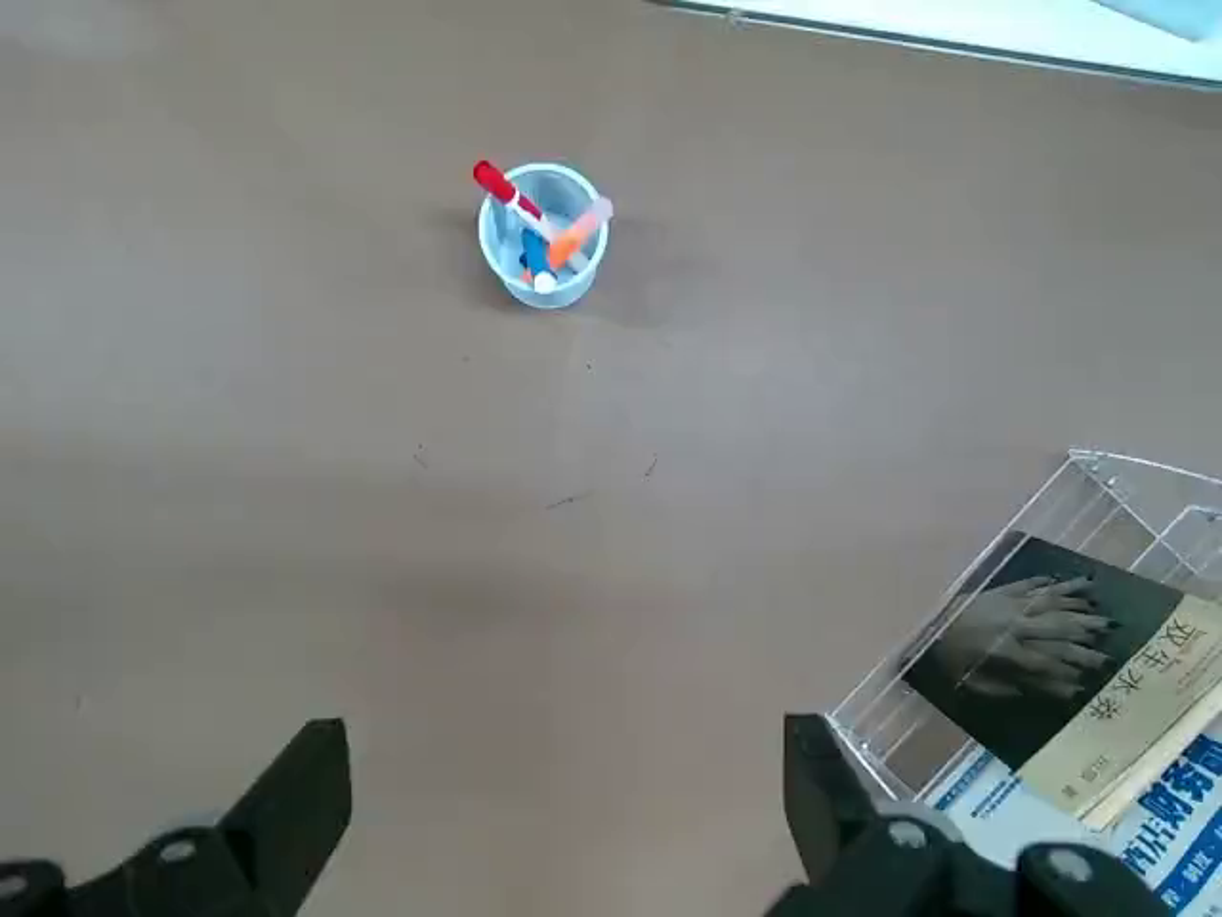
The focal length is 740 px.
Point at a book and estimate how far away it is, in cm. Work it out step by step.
Location: (1079, 667)
Edges: (999, 756), (1150, 581)
Size in the image = sqrt((1150 - 999)**2 + (756 - 581)**2) = 231 px
True size ~ 15.8 cm
Depth = focal length * true size / size in the image = 740 * 15.8 / 231 = 50.6 cm
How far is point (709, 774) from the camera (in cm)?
63.5
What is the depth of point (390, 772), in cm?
62.7
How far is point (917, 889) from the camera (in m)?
0.085
